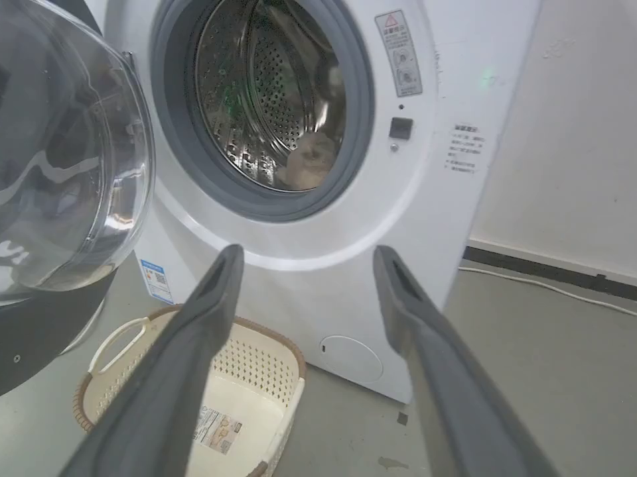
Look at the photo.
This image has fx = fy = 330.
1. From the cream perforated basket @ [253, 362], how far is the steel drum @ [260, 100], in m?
Looks like 0.637 m.
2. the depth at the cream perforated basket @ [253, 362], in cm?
Maybe 57.9 cm.
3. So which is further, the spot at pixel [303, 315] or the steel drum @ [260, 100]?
The steel drum @ [260, 100] is the more distant one.
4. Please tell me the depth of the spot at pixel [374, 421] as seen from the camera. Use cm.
The spot at pixel [374, 421] sits about 57.9 cm away.
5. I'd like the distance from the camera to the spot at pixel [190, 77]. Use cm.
51.4 cm, roughly.
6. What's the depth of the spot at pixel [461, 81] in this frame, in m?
0.308 m.
